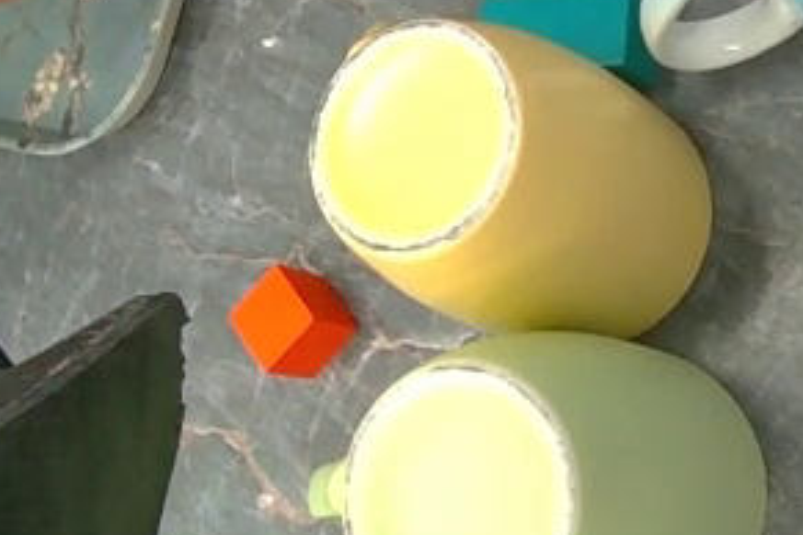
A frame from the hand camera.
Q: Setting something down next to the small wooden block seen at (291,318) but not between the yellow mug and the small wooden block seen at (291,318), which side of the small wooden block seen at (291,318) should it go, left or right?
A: Left
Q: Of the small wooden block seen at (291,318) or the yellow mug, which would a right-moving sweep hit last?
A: The yellow mug
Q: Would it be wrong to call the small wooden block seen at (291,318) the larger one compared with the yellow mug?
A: Yes
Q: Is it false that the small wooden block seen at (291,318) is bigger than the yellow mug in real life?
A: Yes
